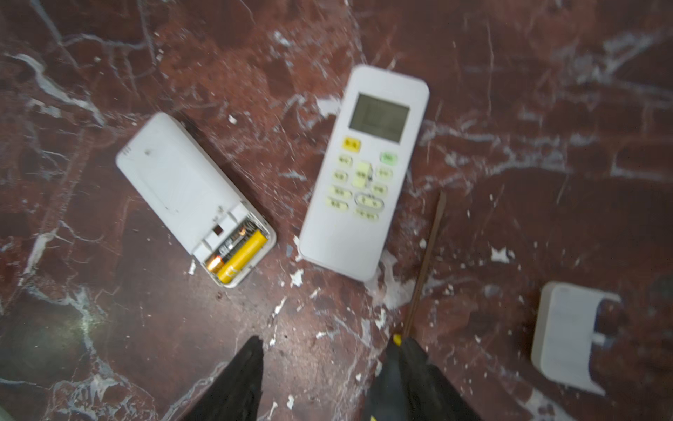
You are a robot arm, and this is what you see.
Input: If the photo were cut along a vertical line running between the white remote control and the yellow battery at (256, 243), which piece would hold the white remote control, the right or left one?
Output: right
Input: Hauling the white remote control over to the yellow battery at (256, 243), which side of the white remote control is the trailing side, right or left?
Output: right
